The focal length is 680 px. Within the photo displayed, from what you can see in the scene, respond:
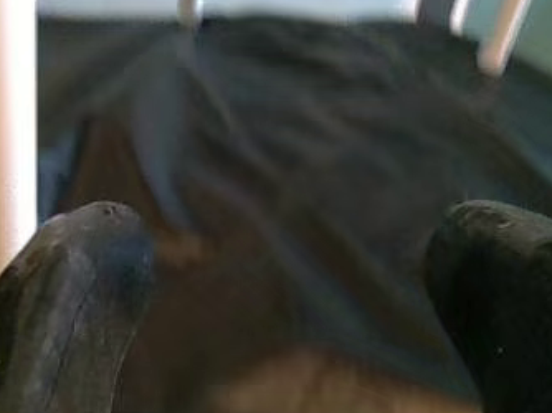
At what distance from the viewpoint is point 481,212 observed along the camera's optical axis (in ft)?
0.307

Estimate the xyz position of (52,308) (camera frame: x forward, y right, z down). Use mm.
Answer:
(67, -23, 10)

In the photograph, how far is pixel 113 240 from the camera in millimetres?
84

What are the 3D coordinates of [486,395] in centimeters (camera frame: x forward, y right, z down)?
(8.8, 2.7, 2.4)

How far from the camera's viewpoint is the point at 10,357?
6.1cm

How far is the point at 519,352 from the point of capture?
0.259 feet

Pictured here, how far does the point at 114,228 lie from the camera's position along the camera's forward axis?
8.7cm

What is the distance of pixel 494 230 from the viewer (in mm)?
87

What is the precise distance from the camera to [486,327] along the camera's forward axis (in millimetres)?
87

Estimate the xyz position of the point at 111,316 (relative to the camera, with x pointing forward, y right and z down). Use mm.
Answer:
(81, -20, 13)

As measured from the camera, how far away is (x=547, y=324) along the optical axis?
0.239 ft

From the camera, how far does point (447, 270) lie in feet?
0.324
